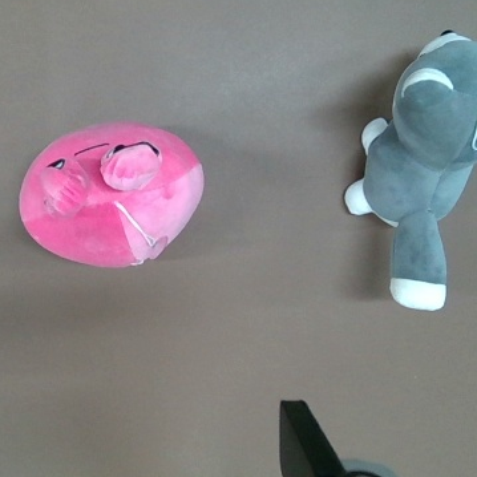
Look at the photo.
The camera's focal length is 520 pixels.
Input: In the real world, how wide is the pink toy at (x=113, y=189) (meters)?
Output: Something like 0.179 meters.
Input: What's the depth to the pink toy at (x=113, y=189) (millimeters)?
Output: About 454 millimeters.
